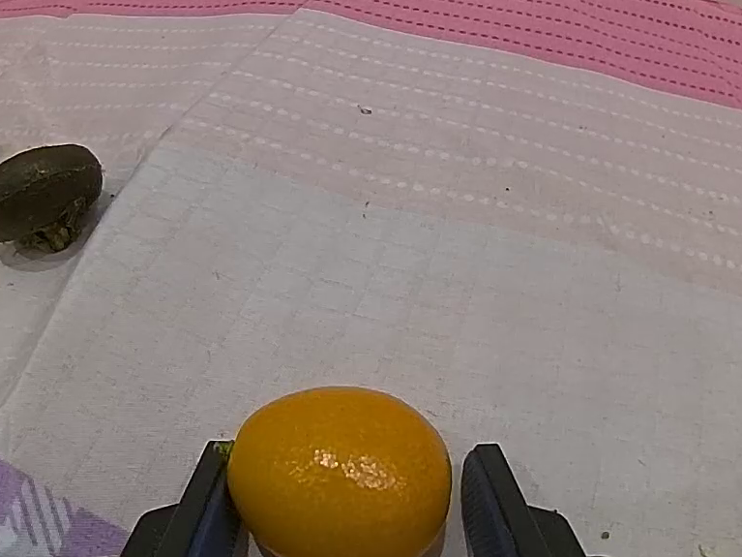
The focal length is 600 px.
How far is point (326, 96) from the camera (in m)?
0.222
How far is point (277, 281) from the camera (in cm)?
16.1
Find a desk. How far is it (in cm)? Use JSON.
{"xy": [457, 233], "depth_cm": 17.5}
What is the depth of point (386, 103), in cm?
22.1
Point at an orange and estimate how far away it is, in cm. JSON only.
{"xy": [341, 480], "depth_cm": 9.6}
